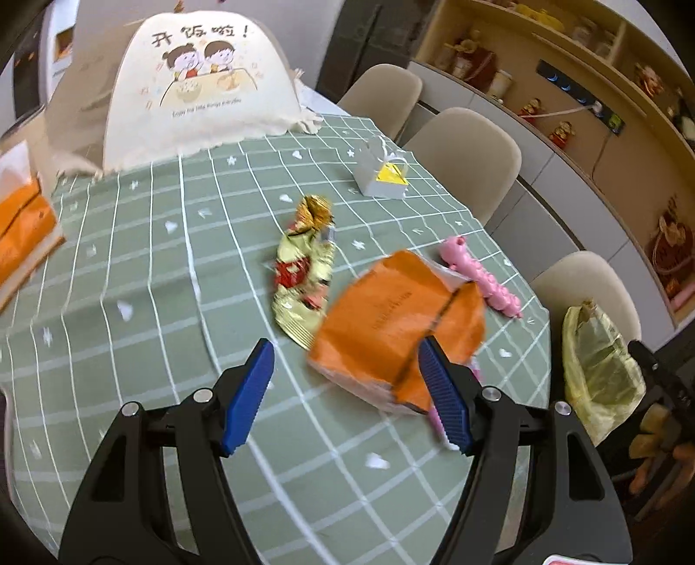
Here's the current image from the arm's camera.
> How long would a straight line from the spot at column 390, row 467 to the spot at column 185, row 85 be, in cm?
Around 52.3 cm.
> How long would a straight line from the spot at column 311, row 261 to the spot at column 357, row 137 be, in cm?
Around 37.1 cm.
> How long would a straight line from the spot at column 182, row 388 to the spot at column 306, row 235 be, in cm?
Around 16.9 cm.
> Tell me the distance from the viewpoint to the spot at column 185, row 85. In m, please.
Around 0.266 m.
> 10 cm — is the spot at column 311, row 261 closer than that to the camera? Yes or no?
No.
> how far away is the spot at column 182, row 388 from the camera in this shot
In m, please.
Around 0.155 m.
